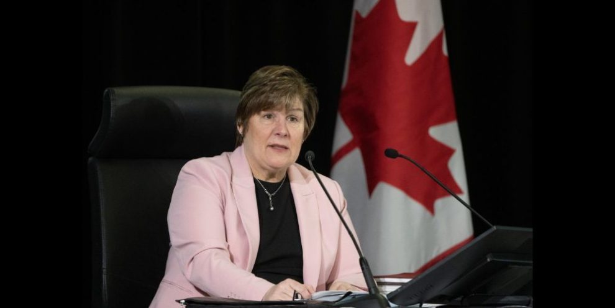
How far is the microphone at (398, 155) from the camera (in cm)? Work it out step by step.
Edge pixels: (384, 150), (493, 225)
Real size parallel to the image plane ~ 28.7 cm
Size in the image = sqrt((493 - 384)**2 + (225 - 150)**2) = 132 px
Focal length ~ 2850 px
Depth = focal length * real size / size in the image = 2850 * 28.7 / 132 = 619.7 cm
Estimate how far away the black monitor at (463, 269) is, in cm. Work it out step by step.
Edge pixels: (387, 294), (531, 281)
Real size parallel to the image plane ~ 30.0 cm
Size in the image = sqrt((531 - 387)**2 + (294 - 281)**2) = 145 px
Depth = focal length * real size / size in the image = 2850 * 30.0 / 145 = 589.7 cm
